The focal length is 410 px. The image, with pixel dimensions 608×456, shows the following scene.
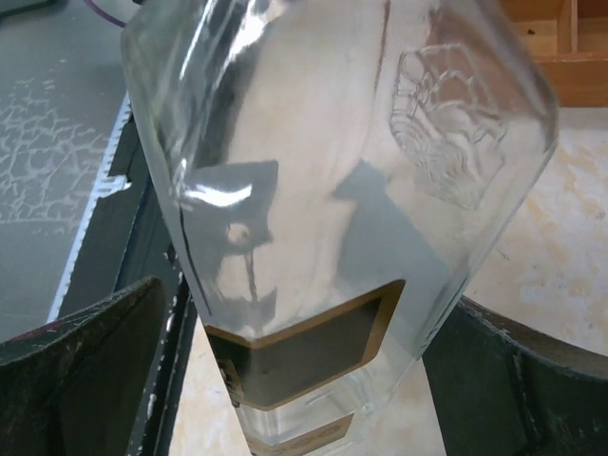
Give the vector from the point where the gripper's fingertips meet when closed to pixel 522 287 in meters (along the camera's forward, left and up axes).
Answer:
(0.126, -0.152, -0.018)

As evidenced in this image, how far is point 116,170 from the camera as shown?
1.366 feet

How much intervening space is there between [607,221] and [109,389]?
31.1cm

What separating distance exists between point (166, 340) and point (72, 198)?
0.196 m

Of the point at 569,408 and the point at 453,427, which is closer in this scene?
the point at 569,408

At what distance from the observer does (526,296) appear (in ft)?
0.892

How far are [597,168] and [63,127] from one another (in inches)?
20.58

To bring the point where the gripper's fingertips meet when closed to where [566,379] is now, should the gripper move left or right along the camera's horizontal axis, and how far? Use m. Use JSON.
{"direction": "right", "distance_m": 0.049}

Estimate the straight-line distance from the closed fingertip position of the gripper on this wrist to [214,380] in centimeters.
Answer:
19.5

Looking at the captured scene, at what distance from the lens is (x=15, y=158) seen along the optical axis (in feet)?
1.539

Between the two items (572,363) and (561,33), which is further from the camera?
(561,33)

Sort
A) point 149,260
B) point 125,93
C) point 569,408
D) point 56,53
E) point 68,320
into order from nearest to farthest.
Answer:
point 569,408
point 68,320
point 149,260
point 125,93
point 56,53

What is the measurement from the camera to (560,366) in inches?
2.96

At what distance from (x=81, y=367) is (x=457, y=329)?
0.094 m

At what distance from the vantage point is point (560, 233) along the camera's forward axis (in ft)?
0.925

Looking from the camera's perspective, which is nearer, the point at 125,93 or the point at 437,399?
the point at 437,399

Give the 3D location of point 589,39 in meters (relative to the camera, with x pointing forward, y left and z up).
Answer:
(0.332, -0.231, 0.152)

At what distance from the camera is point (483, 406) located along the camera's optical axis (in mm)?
96

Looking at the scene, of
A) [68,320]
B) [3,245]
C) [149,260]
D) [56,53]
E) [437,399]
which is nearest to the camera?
[68,320]

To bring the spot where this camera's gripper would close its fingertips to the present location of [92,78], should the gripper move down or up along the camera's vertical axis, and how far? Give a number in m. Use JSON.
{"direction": "up", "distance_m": 0.202}

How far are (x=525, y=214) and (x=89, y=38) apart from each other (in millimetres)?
550

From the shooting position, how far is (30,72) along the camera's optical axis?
0.531 metres

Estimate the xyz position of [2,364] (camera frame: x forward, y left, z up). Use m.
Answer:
(0.073, 0.055, -0.025)

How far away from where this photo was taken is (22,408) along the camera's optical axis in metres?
0.071

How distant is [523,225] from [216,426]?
26.2 cm

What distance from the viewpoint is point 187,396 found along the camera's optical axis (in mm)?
308

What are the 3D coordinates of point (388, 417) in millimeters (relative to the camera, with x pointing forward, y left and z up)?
(266, -55, -123)
